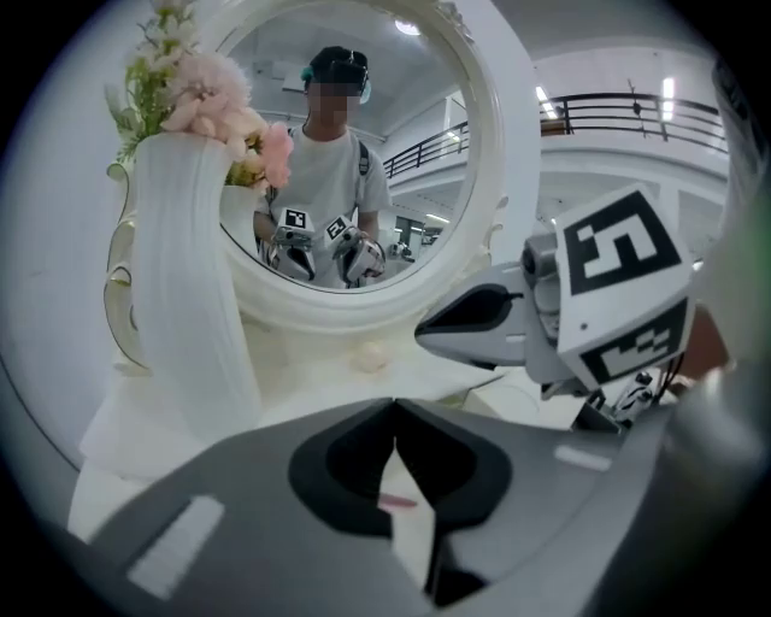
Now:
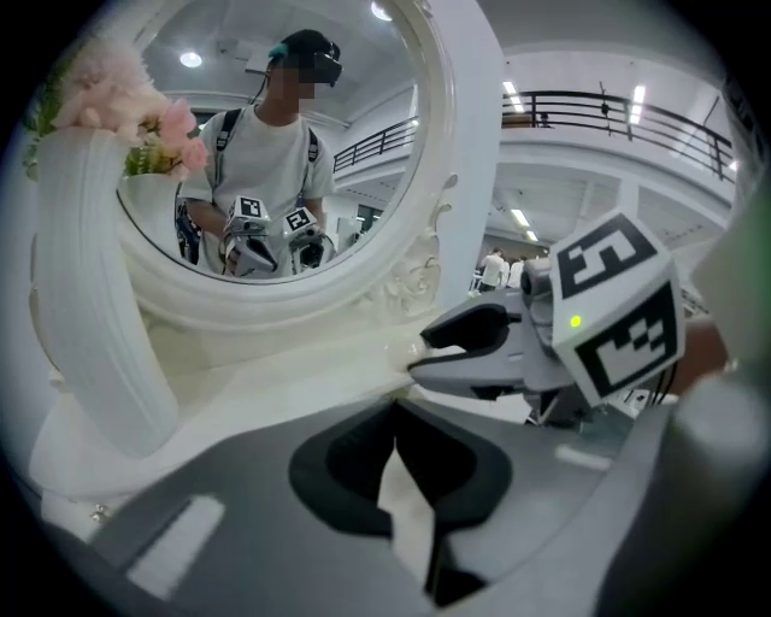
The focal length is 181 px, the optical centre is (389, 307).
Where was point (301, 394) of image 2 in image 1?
[374, 393]
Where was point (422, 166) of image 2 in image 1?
[477, 184]
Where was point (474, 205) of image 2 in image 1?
[520, 221]
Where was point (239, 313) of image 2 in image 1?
[323, 318]
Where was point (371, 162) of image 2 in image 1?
[409, 175]
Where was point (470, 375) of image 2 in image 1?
moved
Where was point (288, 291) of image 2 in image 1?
[364, 300]
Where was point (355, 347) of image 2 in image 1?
[416, 354]
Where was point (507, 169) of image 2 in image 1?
[546, 178]
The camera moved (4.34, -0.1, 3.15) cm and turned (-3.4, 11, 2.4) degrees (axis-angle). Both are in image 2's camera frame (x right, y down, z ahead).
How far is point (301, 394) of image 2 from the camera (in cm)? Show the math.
Same point in image 1: (374, 393)
Lens distortion: too large to triangulate
Depth ≈ 18.0 cm
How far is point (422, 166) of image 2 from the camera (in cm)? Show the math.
Same point in image 1: (477, 184)
Lens distortion: too large to triangulate
Depth ≈ 27.6 cm
